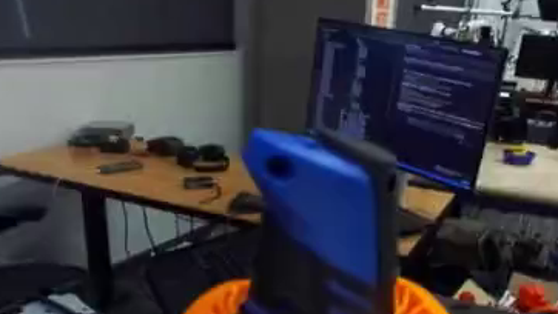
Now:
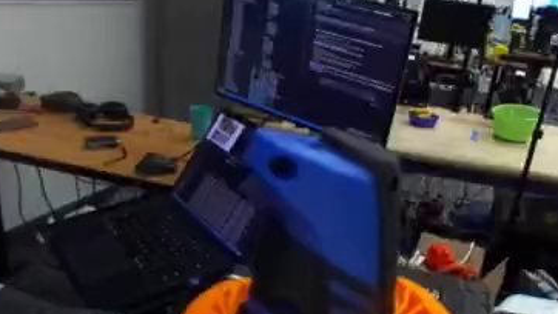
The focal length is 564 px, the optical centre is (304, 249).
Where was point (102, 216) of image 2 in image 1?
[194, 250]
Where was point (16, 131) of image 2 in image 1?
[124, 173]
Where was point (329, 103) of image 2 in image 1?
[416, 142]
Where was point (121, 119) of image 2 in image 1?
[217, 160]
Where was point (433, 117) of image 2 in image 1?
[530, 154]
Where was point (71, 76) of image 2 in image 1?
[177, 123]
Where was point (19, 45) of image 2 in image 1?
[131, 95]
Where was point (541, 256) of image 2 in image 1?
out of view
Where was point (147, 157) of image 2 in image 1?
[239, 196]
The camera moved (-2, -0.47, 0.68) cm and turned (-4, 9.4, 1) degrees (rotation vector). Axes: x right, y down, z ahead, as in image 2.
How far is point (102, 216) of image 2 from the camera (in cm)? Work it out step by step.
Same point in image 1: (194, 250)
Lens distortion: small
With the camera's turn undone = (194, 250) rotated by (4, -9.4, -1) degrees = (93, 212)
Parallax in x = 93 − 102 = -9 px, too small to triangulate
Estimated depth ≈ 109.4 cm
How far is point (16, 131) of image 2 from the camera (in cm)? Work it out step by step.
Same point in image 1: (124, 173)
Lens distortion: small
With the camera's turn undone = (124, 173) rotated by (4, -9.4, -1) degrees = (10, 130)
Parallax in x = 10 − 16 = -6 px, too small to triangulate
Estimated depth ≈ 186.2 cm
